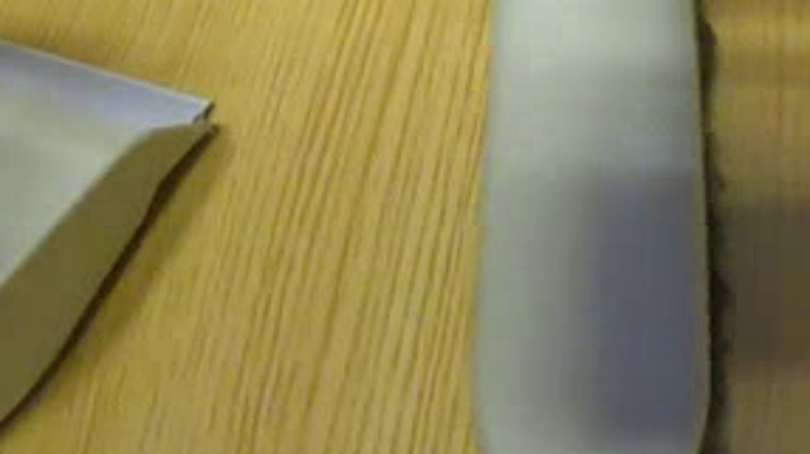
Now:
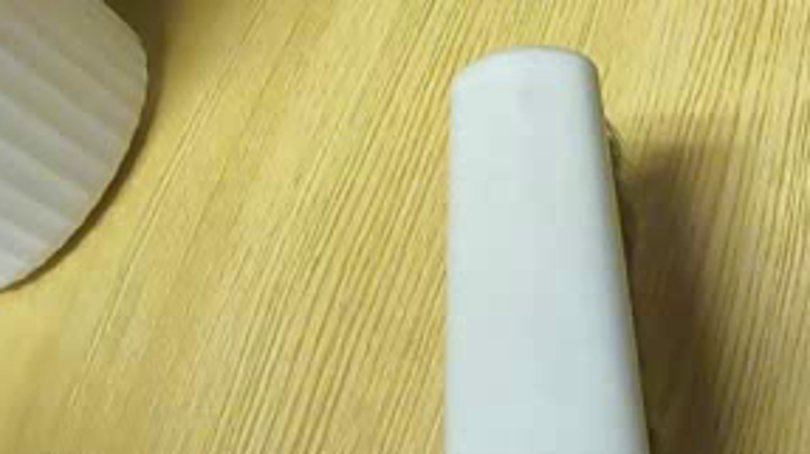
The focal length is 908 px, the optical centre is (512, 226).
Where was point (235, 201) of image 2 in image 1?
out of view
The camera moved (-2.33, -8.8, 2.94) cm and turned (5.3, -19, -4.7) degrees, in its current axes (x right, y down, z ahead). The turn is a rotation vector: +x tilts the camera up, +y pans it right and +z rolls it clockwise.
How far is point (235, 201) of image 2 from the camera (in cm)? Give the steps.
Match in image 1: out of view, so can't triangulate
Estimated depth ≈ 32.5 cm
